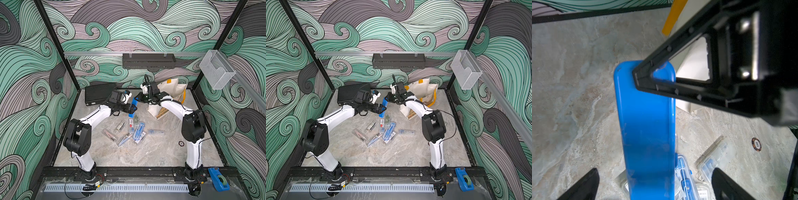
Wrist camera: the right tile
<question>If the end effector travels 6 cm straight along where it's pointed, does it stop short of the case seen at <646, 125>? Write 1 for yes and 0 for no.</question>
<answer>0</answer>
